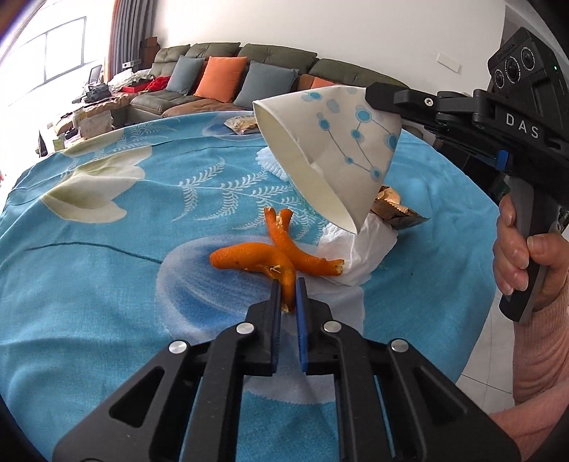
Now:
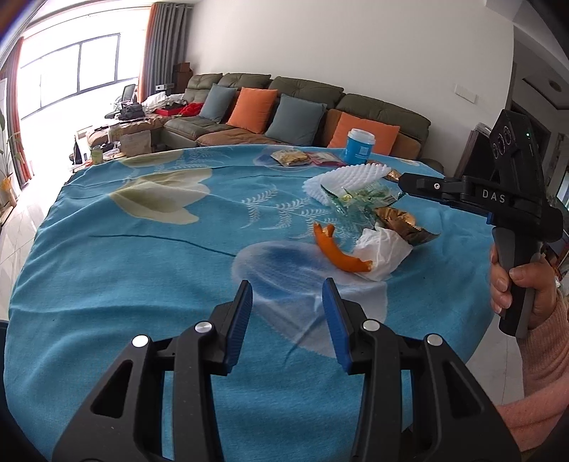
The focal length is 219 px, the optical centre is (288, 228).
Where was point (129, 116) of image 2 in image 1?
[95, 98]
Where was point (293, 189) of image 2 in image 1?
[246, 162]
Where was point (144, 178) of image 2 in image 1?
[80, 168]
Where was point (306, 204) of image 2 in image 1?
[260, 180]
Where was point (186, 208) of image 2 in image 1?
[115, 201]
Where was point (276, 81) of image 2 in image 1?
[246, 48]
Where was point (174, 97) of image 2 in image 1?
[141, 73]
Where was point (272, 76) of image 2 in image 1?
[242, 44]
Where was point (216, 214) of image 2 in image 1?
[145, 205]
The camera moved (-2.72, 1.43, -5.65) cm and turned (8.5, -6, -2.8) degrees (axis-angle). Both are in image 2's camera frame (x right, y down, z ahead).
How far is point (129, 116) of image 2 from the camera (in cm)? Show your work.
Match in image 1: (95, 98)
Lens distortion: too large to triangulate
Depth ~ 186.7 cm
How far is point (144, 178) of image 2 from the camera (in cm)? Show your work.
Match in image 1: (80, 168)
Lens distortion: too large to triangulate
Depth ~ 26.8 cm
